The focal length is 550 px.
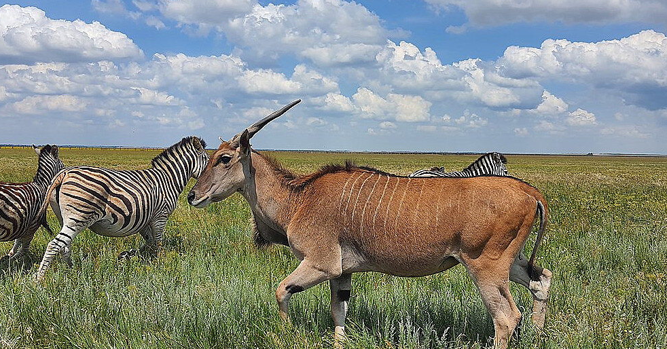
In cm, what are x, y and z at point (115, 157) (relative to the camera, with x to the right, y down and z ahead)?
(-3103, -231, 8037)

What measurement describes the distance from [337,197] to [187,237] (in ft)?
20.6

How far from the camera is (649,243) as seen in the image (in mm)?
9438

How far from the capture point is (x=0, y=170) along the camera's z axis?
37.4 m

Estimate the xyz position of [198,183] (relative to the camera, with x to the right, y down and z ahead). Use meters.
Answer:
(-1.33, 0.09, 5.55)

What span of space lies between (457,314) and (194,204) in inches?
115

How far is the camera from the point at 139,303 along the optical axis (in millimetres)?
5728

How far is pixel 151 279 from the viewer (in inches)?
279

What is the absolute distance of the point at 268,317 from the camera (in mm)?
5442

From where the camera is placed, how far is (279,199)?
18.6 ft

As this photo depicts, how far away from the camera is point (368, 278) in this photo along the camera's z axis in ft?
24.2

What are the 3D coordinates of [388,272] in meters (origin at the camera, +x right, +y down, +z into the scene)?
(0.51, 0.91, 5.06)

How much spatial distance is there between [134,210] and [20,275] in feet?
6.97

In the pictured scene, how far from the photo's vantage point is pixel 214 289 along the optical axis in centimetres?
621

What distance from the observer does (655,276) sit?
7.25 meters

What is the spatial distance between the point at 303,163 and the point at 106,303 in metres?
71.1

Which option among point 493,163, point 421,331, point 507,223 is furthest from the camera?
point 493,163

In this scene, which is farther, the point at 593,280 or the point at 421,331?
the point at 593,280

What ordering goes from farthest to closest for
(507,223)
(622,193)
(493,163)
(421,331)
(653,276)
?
(622,193), (493,163), (653,276), (421,331), (507,223)

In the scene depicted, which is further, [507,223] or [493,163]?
[493,163]

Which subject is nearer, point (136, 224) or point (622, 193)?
point (136, 224)

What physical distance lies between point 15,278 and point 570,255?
7787mm

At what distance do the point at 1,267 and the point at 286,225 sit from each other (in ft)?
18.3
